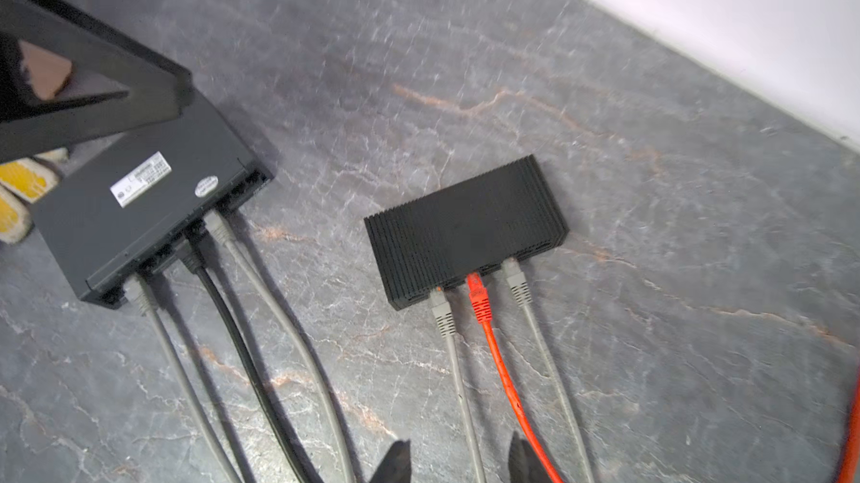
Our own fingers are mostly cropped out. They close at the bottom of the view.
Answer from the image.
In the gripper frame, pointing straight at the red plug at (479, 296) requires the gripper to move down.
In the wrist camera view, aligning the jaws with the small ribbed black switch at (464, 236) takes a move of 7 mm right and 3 mm up.
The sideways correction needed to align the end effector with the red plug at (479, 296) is 17 mm right.
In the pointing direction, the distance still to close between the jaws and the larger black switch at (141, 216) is 187 mm.
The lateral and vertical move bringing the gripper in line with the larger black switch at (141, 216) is 246 mm left and 10 mm up.
